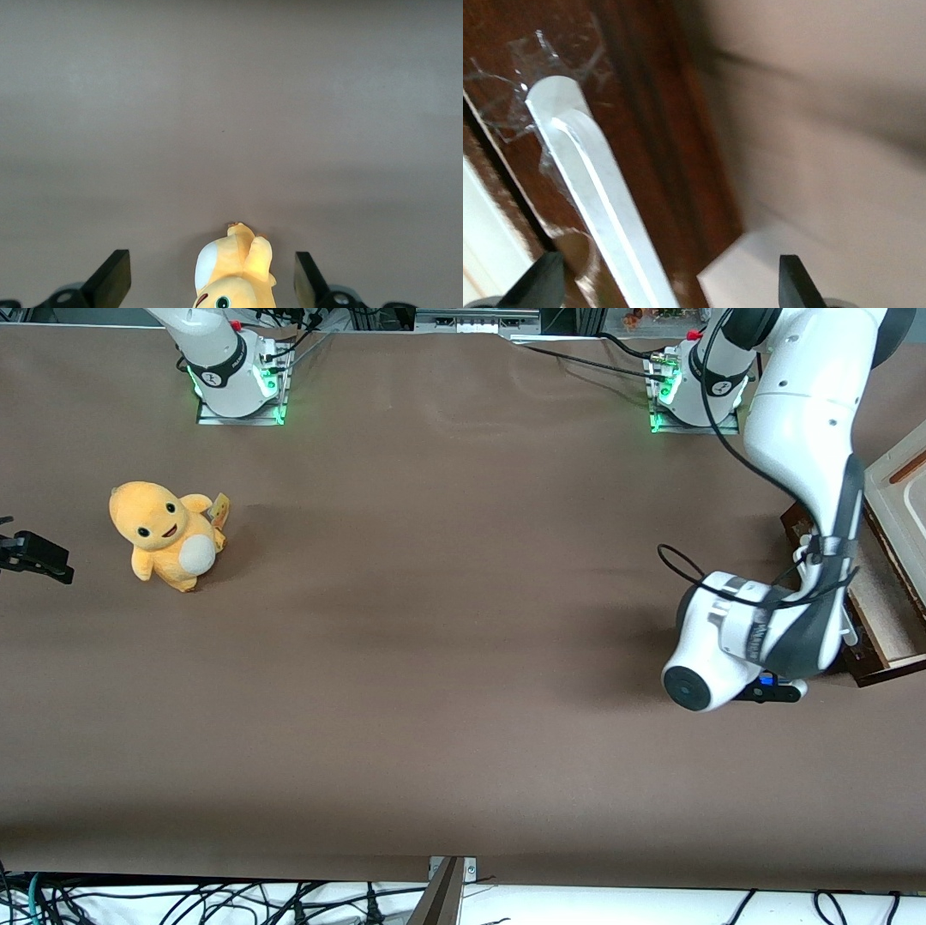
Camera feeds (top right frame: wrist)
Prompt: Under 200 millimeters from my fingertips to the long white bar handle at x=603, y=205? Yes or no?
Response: yes

